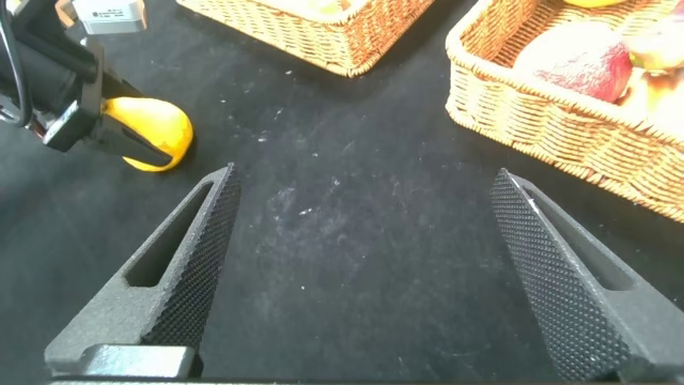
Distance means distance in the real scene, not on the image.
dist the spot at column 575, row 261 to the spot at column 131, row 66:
57.2 cm
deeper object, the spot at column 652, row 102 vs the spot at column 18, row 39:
the spot at column 18, row 39
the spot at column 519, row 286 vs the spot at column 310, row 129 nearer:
the spot at column 519, row 286
